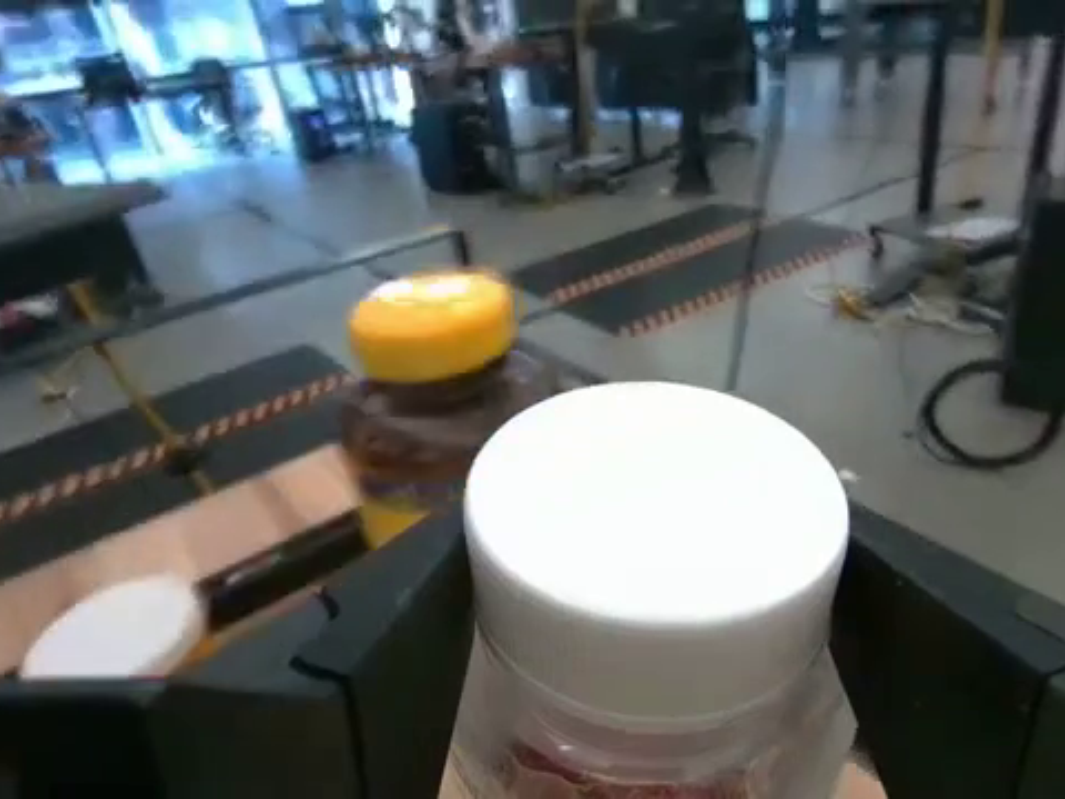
<question>Could you tell me whether the white cap located at column 657, row 500 would fit into a gap 8 centimetres wide? Reply YES or NO.</question>
<answer>YES</answer>
<question>distance camera the amber yellow-capped bottle located at column 449, row 380
No need to be exact.</question>
<answer>around 20 centimetres</answer>
<question>depth of the white cap located at column 657, row 500
No need to be exact.</question>
<answer>around 9 centimetres</answer>
